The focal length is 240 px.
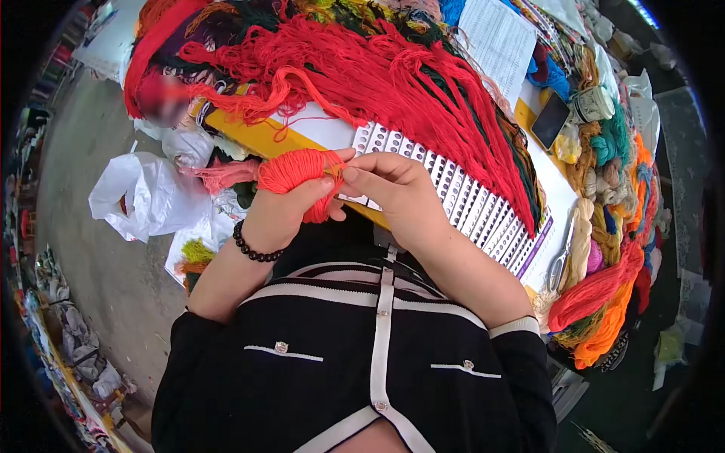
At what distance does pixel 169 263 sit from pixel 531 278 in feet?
5.133

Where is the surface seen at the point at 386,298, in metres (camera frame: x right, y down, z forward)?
(0.031, 0.080, 0.259)

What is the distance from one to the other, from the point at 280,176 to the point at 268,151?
203 millimetres

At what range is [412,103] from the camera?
0.346 meters

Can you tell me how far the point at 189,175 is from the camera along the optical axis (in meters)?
0.730

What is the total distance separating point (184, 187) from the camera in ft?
2.352

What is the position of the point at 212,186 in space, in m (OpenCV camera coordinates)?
(-0.630, -0.181, 0.861)

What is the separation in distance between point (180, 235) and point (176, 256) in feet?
0.393

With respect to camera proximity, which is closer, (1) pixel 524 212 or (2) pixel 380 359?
(2) pixel 380 359

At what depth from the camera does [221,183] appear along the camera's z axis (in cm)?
87.4

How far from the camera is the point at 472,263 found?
23.4cm

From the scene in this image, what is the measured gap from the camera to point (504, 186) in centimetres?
39.1

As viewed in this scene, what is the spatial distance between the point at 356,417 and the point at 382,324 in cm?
10.0

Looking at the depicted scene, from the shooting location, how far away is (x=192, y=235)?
38.74 inches

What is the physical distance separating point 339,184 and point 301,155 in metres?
0.050

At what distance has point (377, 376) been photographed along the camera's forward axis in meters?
0.182

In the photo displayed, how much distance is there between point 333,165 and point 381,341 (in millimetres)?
185

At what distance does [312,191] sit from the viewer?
8.85 inches

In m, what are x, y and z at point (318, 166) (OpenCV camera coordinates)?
(-0.041, -0.063, 0.229)
